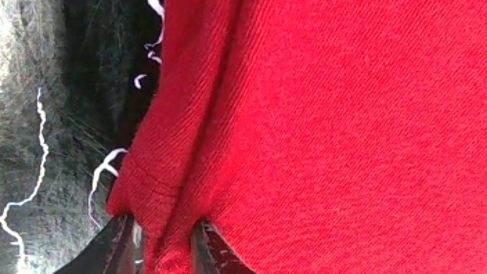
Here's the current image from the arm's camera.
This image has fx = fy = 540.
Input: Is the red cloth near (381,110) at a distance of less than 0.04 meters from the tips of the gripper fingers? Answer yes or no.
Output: no
